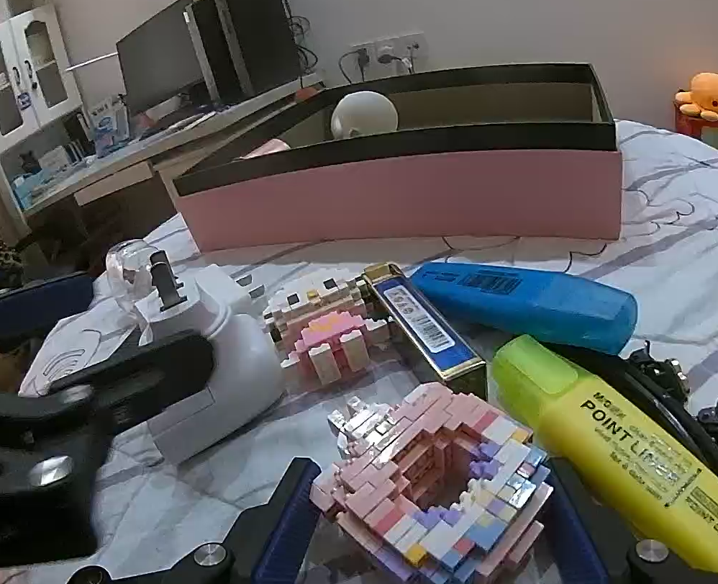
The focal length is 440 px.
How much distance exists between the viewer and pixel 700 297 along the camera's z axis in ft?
0.462

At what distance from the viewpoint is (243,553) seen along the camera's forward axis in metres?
0.075

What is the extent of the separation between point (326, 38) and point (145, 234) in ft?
5.264

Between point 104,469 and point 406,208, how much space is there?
19.3 cm

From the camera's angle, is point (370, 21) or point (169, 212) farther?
point (169, 212)

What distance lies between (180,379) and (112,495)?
7.7 centimetres

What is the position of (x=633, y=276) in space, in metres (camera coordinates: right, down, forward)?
(0.115, -0.010, 0.163)

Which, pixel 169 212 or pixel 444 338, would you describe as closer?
pixel 444 338

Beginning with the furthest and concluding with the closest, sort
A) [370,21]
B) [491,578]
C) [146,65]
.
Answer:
1. [146,65]
2. [370,21]
3. [491,578]

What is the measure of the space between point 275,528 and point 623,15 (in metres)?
1.376

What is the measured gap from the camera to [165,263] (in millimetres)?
142

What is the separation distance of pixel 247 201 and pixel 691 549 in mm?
279

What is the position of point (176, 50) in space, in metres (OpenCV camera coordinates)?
(-0.687, -0.890, 1.353)

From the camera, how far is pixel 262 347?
0.513 feet

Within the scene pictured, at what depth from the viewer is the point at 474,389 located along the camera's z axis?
13.1 cm

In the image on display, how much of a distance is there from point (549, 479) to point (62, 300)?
20.1 cm

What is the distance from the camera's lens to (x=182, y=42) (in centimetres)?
132.7

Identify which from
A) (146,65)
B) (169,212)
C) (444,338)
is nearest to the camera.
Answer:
(444,338)

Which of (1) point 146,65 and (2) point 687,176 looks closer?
(2) point 687,176

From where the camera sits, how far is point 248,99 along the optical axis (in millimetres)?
1180

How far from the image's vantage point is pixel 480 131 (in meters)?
0.194

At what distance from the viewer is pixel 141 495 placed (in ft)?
0.460

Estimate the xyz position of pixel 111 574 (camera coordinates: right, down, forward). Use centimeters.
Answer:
(-9.0, 9.0, 11.2)
